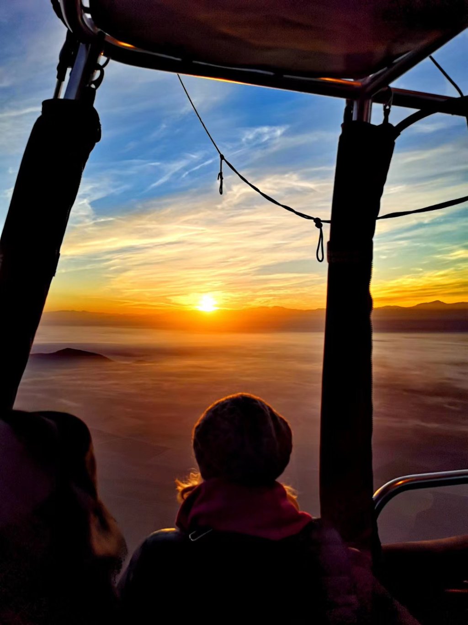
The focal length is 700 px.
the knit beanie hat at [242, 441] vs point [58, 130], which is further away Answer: point [58, 130]
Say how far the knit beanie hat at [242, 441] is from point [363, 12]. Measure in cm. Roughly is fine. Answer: about 104 centimeters
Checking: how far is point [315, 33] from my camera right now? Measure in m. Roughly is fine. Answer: about 1.72 meters
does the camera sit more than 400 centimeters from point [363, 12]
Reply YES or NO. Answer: NO
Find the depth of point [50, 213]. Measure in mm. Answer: about 1615 millimeters
